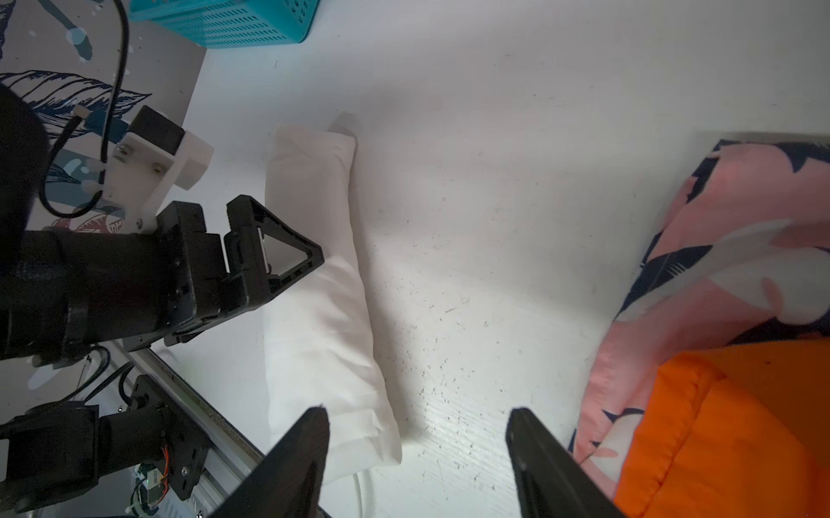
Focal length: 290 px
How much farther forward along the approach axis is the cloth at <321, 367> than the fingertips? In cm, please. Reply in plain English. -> Along the gripper's pointing direction, the cloth at <321, 367> lies ahead of the fingertips by 11.1 centimeters.
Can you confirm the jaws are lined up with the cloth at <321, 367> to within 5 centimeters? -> nope
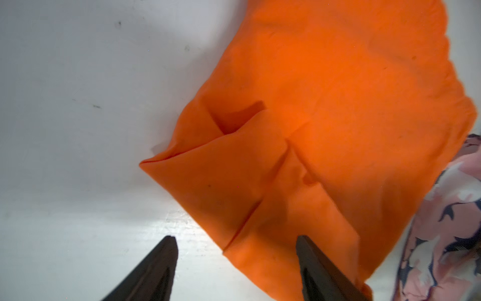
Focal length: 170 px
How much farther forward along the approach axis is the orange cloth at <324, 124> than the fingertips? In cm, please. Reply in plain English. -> Along the gripper's pointing direction, the orange cloth at <324, 124> lies ahead of the fingertips by 9.0 centimeters.
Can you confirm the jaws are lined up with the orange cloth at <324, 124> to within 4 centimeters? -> nope
